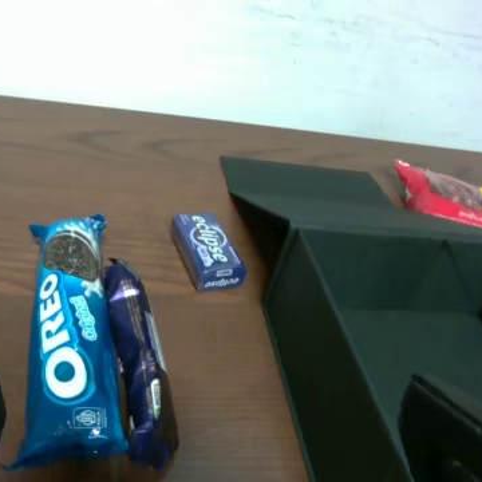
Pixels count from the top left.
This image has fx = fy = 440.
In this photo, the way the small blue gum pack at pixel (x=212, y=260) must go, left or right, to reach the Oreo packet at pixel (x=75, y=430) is left.
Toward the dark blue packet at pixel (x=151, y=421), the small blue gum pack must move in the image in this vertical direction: down.
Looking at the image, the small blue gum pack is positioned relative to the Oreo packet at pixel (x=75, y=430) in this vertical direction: up.
